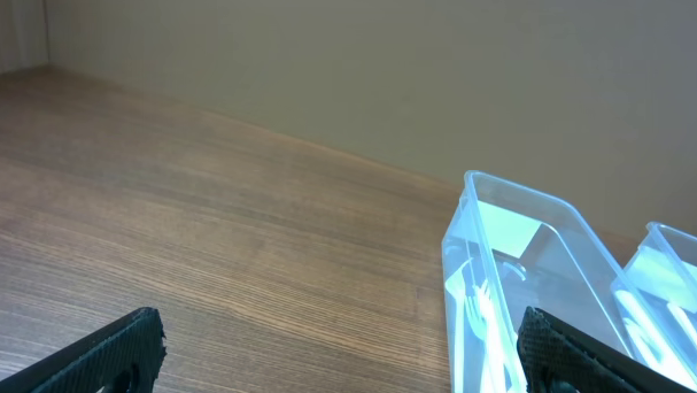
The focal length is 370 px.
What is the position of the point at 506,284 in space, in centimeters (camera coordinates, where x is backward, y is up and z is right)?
(-43.8, -10.3, 18.5)

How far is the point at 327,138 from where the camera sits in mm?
619

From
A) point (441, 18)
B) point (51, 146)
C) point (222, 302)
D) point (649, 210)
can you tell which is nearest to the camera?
point (222, 302)

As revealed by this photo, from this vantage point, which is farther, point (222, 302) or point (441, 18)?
point (441, 18)

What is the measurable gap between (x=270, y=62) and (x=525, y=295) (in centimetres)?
47.4

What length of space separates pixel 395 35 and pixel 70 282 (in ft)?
1.55

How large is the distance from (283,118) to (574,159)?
0.47m

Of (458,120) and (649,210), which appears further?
(649,210)

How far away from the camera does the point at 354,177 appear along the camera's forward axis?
1.835ft

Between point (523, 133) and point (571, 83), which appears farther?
point (523, 133)

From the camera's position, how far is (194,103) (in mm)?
619

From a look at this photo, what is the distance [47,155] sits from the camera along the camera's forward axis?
0.40 m

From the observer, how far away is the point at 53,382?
2.38 inches

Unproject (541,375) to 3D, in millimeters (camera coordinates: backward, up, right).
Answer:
(-86, -41, 44)

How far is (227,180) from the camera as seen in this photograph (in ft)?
1.51

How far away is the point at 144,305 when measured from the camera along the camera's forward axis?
0.28 m

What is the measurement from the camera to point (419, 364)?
12.11 inches

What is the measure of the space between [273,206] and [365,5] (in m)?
0.30

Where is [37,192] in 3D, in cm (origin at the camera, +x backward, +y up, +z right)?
(-35.0, 0.4, -29.9)

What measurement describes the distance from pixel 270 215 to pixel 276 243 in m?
0.05

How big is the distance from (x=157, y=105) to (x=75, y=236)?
32.7 centimetres

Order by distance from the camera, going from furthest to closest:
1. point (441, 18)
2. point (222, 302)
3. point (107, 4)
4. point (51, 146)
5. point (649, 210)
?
1. point (649, 210)
2. point (107, 4)
3. point (441, 18)
4. point (51, 146)
5. point (222, 302)

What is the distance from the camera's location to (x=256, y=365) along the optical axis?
10.50 inches
